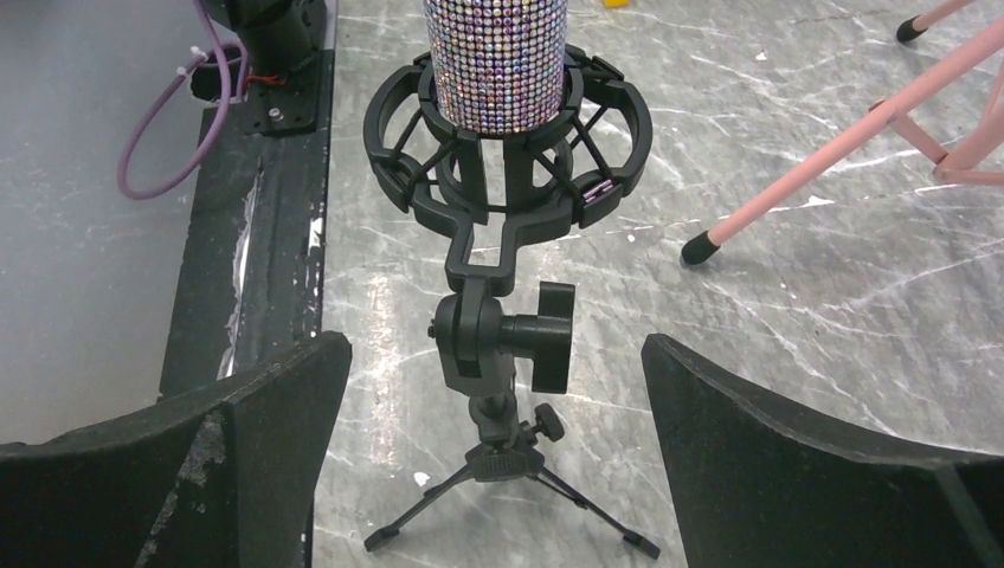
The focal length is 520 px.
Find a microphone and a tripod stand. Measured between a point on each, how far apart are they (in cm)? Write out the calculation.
Microphone: pixel (496, 38), depth ≈ 12.8 cm
Tripod stand: pixel (482, 337), depth ≈ 12.8 cm
Difference in the image plane ≈ 7.5 cm
Depth difference = 12.8 - 12.8 = 0.0 cm
Straight-line distance = √(difference in the image plane² + depth difference²) = √(7.5² + 0.0²) = 7.5 cm
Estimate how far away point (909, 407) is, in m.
0.351
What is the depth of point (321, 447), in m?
0.130
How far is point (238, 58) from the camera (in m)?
0.540
